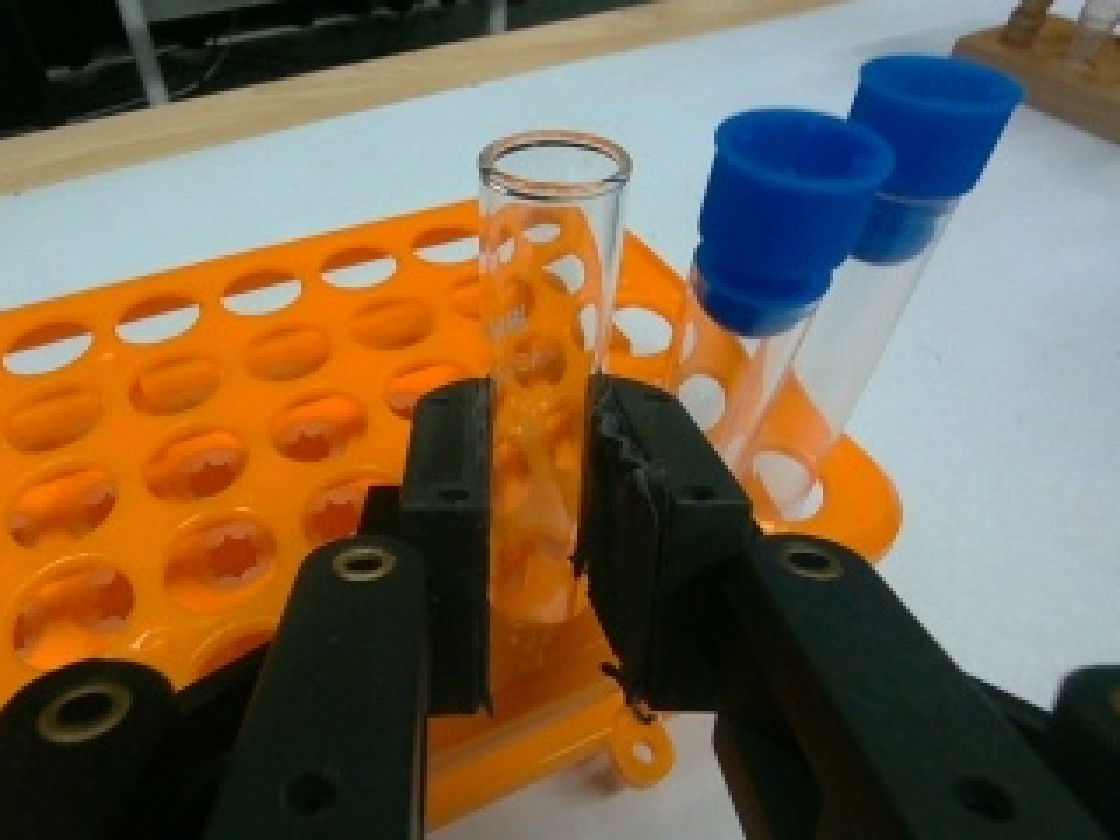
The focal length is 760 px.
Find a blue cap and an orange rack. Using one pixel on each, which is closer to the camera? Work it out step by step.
Blue cap: pixel (799, 166), depth ≈ 7.4 cm
Orange rack: pixel (43, 481), depth ≈ 13.4 cm
Compare the depths: 7.4 < 13.4
Answer: blue cap
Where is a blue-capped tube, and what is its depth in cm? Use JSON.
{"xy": [936, 103], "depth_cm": 7.8}
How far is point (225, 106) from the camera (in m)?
0.384
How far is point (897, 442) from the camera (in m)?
0.201
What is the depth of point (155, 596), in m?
0.117
